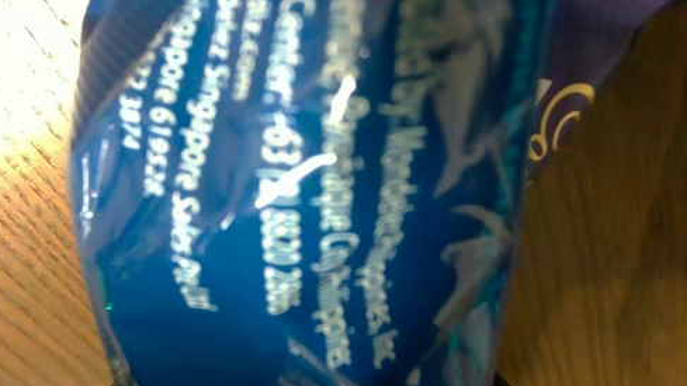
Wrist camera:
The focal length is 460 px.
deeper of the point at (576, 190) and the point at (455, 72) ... the point at (576, 190)
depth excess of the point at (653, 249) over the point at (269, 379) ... 4.9cm
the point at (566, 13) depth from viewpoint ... 7.4cm
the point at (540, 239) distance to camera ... 10.1cm
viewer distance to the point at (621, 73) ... 8.2cm
